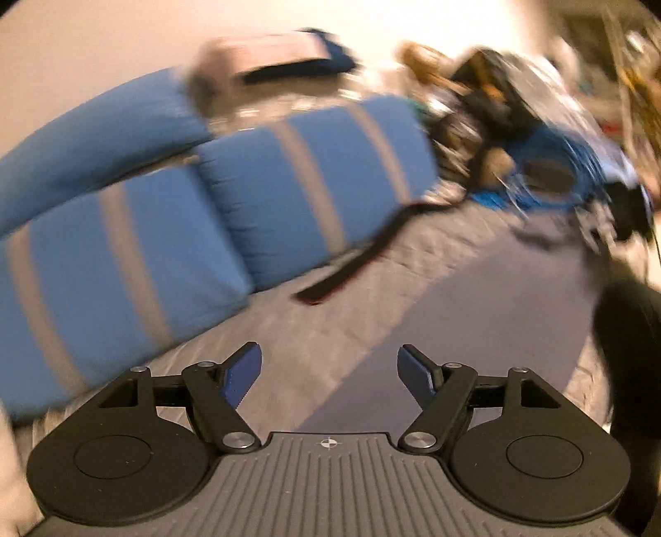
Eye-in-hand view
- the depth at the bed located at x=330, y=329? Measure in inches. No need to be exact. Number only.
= 19
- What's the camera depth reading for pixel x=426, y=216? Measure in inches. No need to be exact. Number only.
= 28
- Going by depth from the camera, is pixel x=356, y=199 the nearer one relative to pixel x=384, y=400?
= Nope
